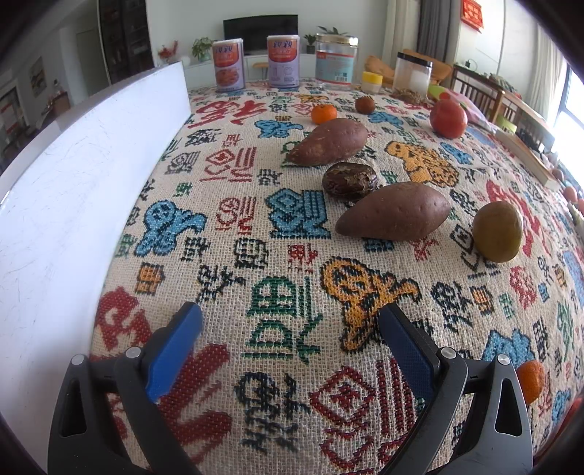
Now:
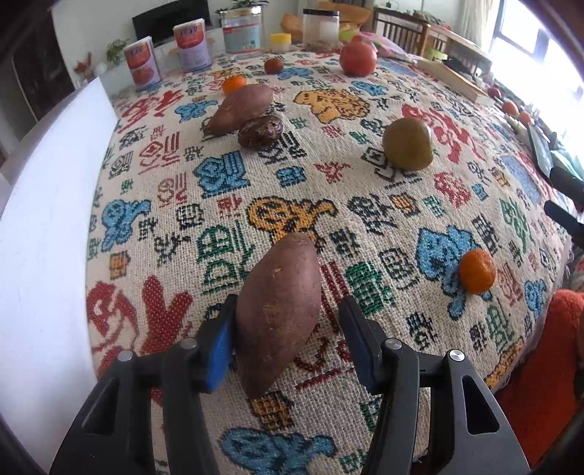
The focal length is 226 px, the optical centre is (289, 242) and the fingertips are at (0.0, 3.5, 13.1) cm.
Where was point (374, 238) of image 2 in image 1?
[449, 335]
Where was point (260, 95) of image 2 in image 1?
[355, 134]
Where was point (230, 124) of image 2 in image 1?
[318, 157]
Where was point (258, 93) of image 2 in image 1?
[353, 132]
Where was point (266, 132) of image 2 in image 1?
[356, 184]
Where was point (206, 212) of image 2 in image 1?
[272, 255]
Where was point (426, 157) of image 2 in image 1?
[514, 252]
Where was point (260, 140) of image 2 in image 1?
[346, 192]
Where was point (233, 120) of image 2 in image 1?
[323, 154]
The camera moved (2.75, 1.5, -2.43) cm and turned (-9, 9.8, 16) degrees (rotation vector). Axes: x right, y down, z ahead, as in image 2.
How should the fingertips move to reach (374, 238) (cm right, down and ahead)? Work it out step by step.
In image 1: (449, 335)
Lens distortion: too large to triangulate
Estimated depth ~ 14.6 cm
Right of the camera ~ 5.8 cm
Down from the camera ~ -0.3 cm
From the fingertips = (right, down, depth) - fingertips = (5.8, -0.3, 14.6) - (0.0, 3.5, 13.1) = (5.8, -3.8, 1.5) cm
Between the fingers? no
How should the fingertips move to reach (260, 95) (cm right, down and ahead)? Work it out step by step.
In image 1: (355, 134)
Lens distortion: too large to triangulate
Estimated depth ~ 19.4 cm
Right of the camera ~ -3.0 cm
Down from the camera ~ -14.9 cm
From the fingertips = (right, down, depth) - fingertips = (-3.0, -14.9, 19.4) - (0.0, 3.5, 13.1) = (-3.0, -18.4, 6.3) cm
Between the fingers? no
